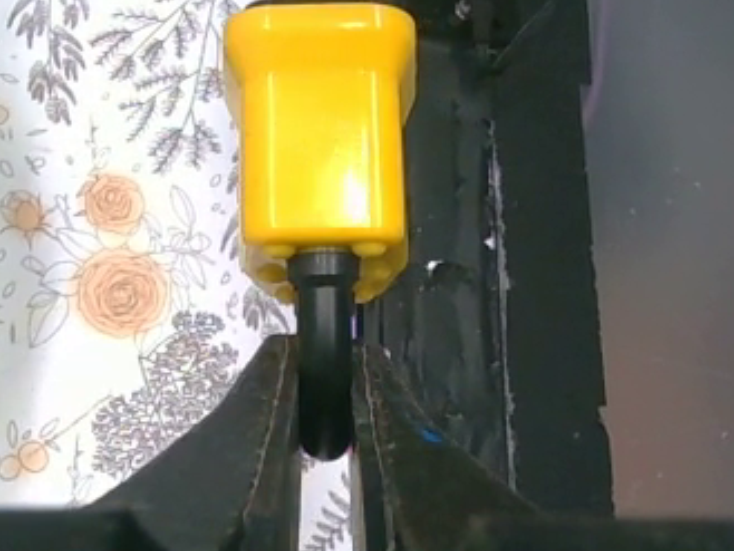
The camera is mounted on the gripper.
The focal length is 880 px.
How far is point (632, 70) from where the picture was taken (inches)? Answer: approx. 19.9 in
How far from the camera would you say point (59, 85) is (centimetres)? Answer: approx. 39.4 cm
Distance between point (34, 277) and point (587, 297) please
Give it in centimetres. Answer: approx. 27.1 cm
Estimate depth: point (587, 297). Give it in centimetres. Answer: approx. 45.6 cm
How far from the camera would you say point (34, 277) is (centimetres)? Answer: approx. 37.1 cm
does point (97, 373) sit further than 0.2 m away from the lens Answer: yes
